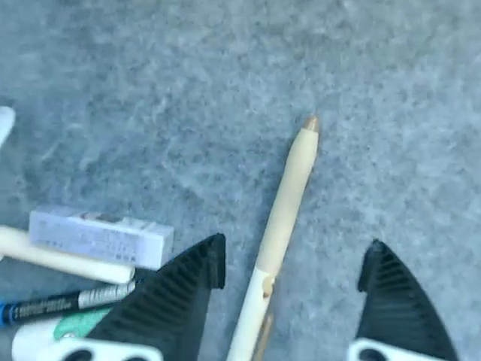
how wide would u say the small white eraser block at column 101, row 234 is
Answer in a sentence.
The real-world width of the small white eraser block at column 101, row 234 is close to 2cm.

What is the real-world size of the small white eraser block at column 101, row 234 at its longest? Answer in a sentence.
Physically, the small white eraser block at column 101, row 234 is about 6cm in length.

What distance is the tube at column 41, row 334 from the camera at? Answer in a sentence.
The picture puts the tube at column 41, row 334 at a depth of 16cm.

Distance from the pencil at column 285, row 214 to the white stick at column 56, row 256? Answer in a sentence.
Taking depth into account, the white stick at column 56, row 256 and the pencil at column 285, row 214 are 10cm apart.

